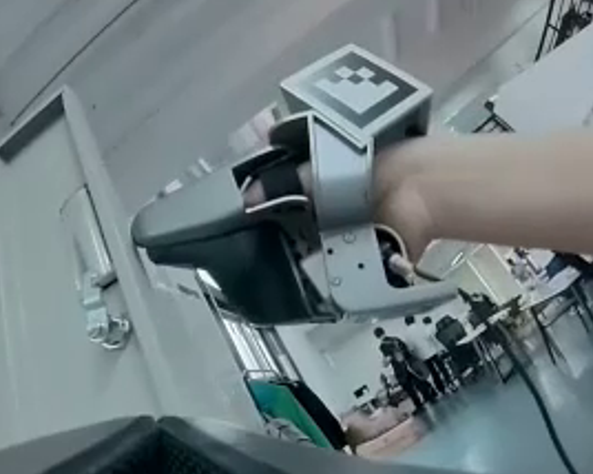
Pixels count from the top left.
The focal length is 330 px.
The image puts the spot at pixel [175, 209] at a depth of 183 mm.
The image puts the spot at pixel [273, 173] at a depth of 187 mm.
The image puts the spot at pixel [394, 355] at a depth of 5793 mm.
